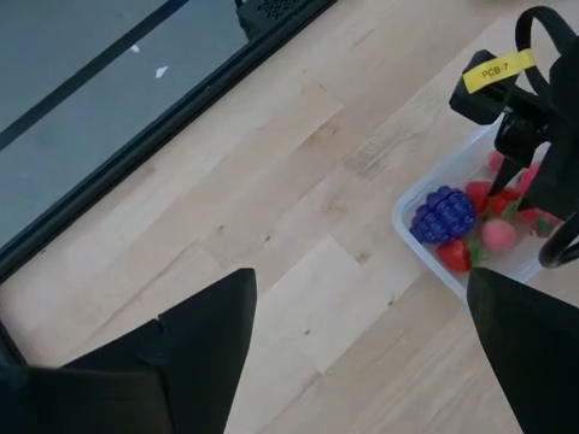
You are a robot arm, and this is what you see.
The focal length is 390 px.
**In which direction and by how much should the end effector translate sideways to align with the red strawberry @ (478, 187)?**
12.7 cm right.

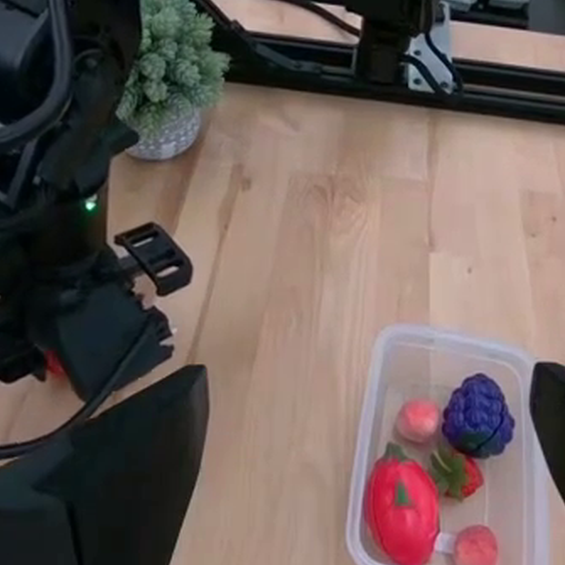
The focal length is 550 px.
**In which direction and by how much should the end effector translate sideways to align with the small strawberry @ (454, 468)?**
8.2 cm right.

